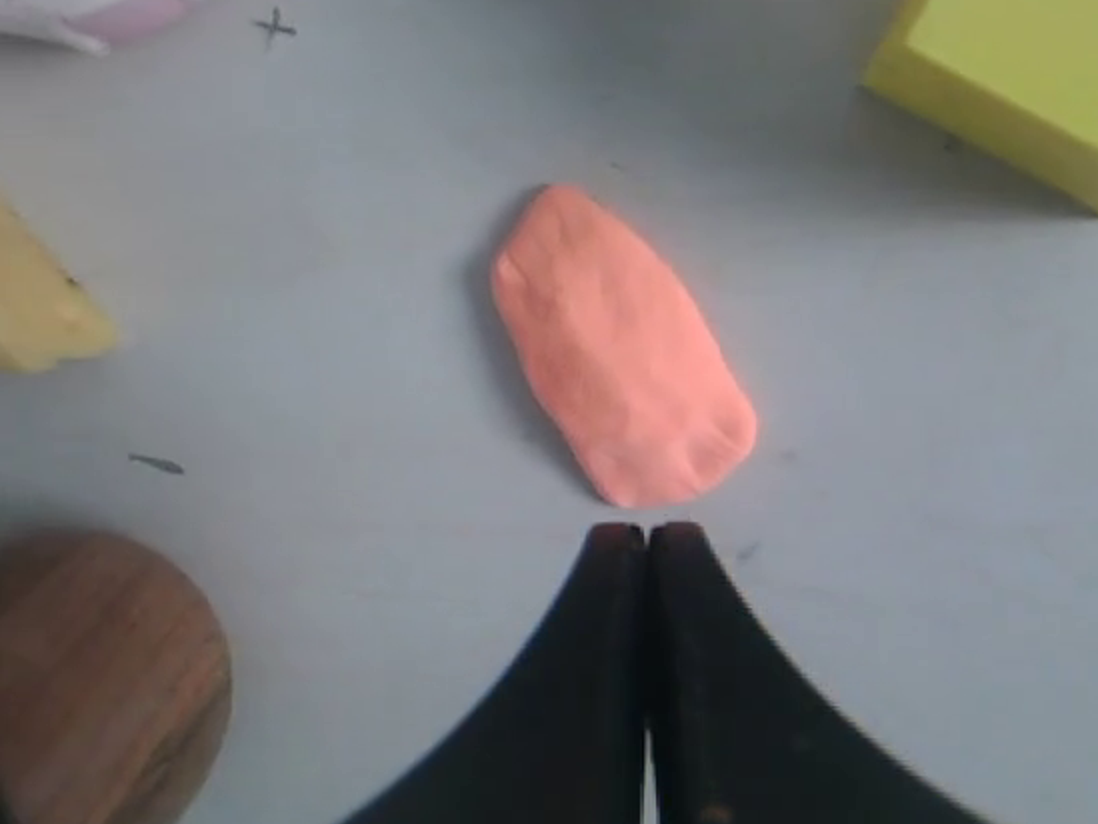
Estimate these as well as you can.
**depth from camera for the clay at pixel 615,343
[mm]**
The depth is 213 mm.

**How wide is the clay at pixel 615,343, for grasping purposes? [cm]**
About 4.0 cm.

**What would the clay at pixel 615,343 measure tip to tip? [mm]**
Looks like 74 mm.

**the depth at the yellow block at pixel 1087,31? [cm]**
Its depth is about 15.3 cm.

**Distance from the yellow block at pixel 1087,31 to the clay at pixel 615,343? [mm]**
It's about 107 mm.

